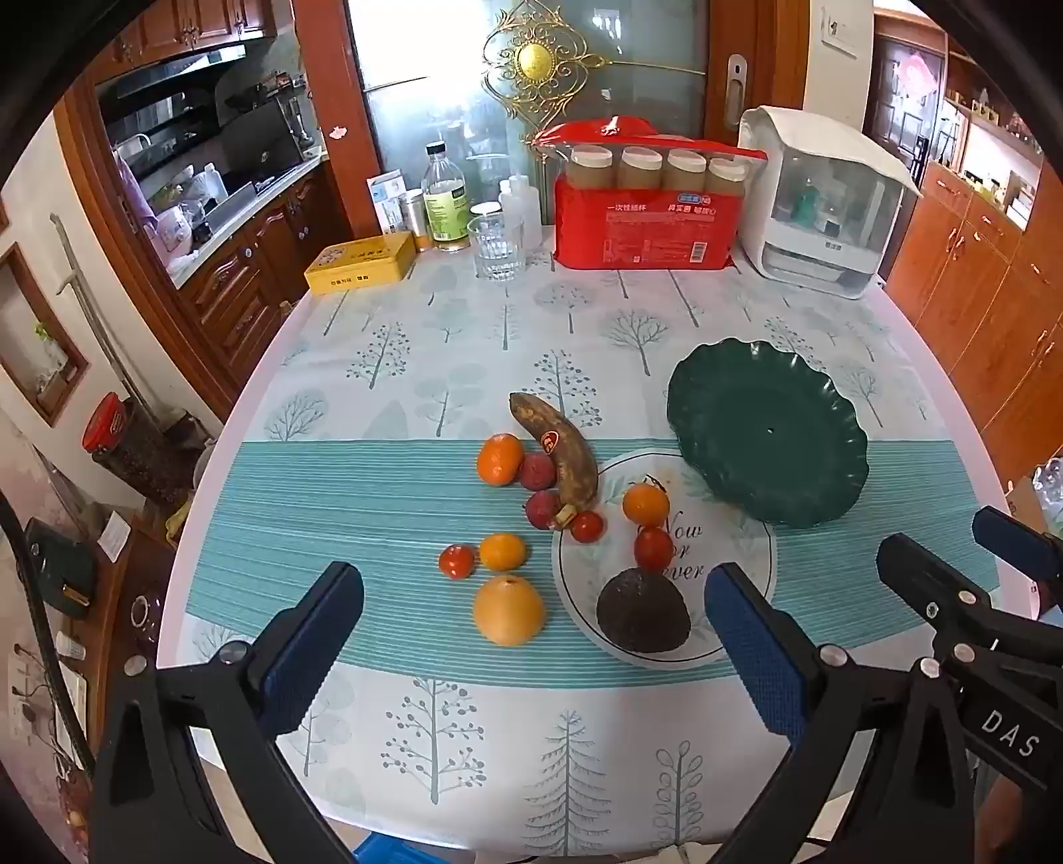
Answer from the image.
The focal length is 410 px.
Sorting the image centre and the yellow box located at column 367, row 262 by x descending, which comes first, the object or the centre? the centre
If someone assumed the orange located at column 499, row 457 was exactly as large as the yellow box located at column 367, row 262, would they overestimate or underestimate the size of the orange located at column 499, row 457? overestimate
